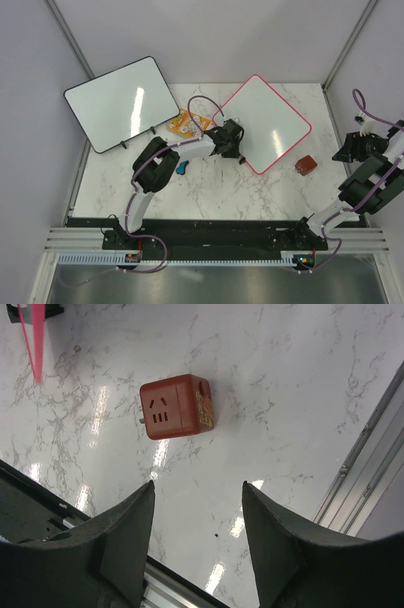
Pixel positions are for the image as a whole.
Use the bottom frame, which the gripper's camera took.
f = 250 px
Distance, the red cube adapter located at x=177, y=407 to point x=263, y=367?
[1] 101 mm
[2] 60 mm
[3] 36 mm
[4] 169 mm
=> 1
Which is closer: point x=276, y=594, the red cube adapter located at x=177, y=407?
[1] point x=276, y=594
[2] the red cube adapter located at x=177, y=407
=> 1
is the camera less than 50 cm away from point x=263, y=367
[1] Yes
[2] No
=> 1
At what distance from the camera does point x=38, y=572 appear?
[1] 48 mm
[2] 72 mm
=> 1
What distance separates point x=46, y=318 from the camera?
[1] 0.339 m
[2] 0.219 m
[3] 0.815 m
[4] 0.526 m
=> 1
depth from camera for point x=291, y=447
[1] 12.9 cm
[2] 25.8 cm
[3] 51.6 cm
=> 2
